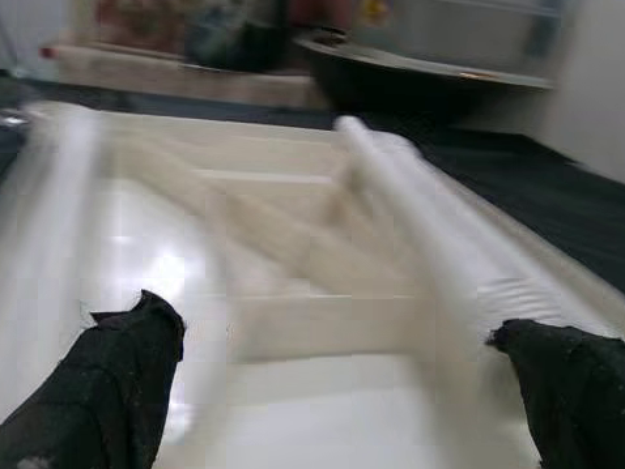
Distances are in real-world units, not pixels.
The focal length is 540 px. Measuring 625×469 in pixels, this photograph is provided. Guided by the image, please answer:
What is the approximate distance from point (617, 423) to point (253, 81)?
1116 millimetres

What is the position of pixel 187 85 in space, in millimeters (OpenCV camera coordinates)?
(-255, -303, 1097)

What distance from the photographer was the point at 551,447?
8.5cm

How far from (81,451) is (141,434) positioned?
0.016 m

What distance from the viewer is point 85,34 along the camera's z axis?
3.483 feet

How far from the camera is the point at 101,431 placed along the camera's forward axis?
6.6 centimetres

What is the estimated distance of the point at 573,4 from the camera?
0.822 meters

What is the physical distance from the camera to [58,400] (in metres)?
0.065

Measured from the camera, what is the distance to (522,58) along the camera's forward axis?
85.7cm

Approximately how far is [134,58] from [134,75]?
1.26 inches

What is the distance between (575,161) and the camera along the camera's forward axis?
0.815 metres

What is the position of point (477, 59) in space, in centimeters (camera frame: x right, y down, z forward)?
(25.7, -27.2, 83.9)

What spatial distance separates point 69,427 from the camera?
6.1 centimetres

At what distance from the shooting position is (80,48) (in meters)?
1.048

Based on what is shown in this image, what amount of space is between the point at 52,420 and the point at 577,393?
0.072 meters

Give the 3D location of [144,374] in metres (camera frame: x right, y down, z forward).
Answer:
(-0.026, 0.022, 0.082)
